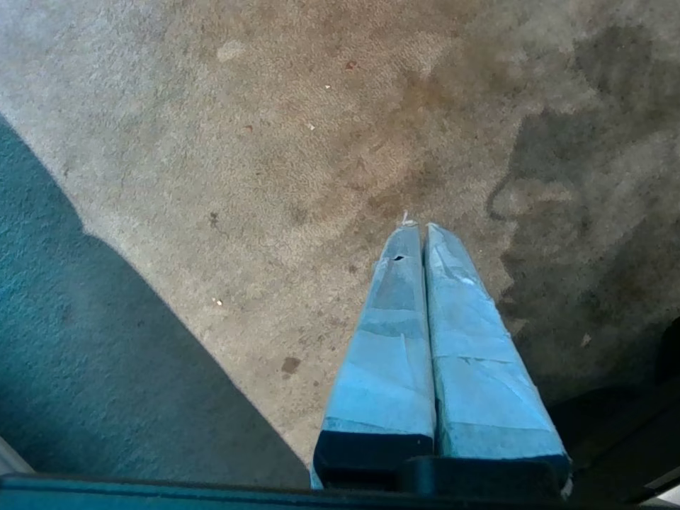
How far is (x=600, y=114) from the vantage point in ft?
1.432

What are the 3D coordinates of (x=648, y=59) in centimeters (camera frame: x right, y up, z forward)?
(29.8, 19.0, 42.1)

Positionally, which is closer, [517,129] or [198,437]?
[517,129]

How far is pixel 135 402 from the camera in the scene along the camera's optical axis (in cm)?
56.2

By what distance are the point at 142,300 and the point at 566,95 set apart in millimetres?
499

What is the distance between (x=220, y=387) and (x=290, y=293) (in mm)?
145

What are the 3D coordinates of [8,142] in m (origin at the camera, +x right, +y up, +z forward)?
(-0.346, 0.117, 0.510)

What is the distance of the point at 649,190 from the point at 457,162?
7.91 inches

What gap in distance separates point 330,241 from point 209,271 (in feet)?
0.455

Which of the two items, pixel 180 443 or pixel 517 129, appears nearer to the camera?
pixel 517 129

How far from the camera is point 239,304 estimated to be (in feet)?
1.707

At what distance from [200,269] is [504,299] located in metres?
0.334

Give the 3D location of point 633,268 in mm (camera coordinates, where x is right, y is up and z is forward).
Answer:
(313, -15, 464)

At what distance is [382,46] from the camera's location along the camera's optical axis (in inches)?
17.60

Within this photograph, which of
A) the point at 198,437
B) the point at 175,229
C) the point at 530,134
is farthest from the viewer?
the point at 198,437

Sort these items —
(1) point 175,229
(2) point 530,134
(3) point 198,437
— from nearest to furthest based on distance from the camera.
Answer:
(2) point 530,134, (1) point 175,229, (3) point 198,437

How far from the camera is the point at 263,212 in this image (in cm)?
49.5

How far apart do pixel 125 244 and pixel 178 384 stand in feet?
0.567

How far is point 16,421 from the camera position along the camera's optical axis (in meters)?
0.584

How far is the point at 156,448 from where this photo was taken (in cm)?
57.2

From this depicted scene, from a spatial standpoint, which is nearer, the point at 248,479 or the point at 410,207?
the point at 410,207

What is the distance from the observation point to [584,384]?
19.56 inches

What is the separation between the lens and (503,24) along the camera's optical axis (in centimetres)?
43.0
